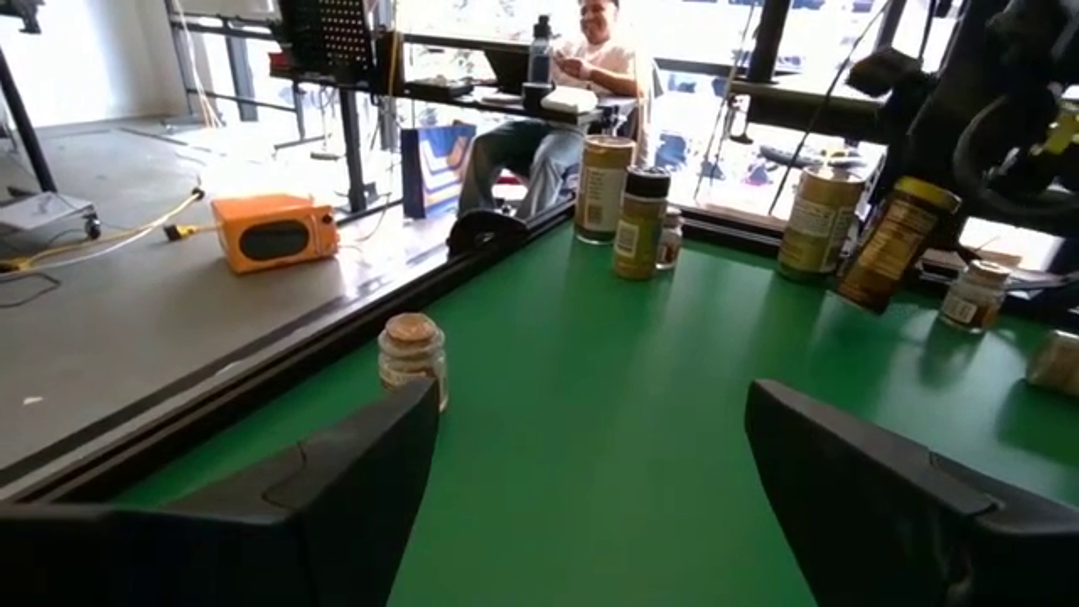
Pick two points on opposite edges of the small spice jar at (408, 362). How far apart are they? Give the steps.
Physical size ≈ 3.9 cm
Edges: (379, 364), (445, 361)
Size in the image = √((445 − 379)² + (364 − 361)²) = 66 px
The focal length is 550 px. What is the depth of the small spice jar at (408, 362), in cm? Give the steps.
Depth = focal length × physical size ÷ size in the image = 550 × 3.9 ÷ 66 = 32.5 cm
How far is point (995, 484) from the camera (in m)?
0.066
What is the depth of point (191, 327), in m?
1.862
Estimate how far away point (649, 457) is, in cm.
32.7
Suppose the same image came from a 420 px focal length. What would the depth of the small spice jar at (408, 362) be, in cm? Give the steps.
Depth = focal length × physical size ÷ size in the image = 420 × 3.9 ÷ 66 = 24.8 cm
